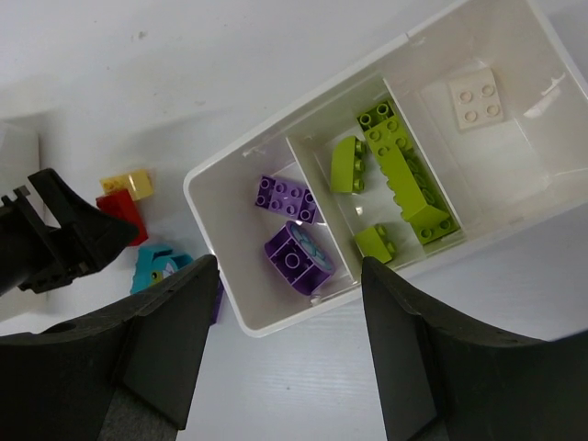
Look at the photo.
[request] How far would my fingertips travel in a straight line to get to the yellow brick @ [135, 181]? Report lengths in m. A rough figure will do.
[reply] About 0.33 m.
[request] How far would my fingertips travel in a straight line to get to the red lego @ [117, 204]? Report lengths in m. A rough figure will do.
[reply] About 0.32 m.
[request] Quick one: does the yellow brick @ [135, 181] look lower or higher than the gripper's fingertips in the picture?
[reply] Higher.
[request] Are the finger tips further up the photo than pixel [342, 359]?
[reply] Yes.
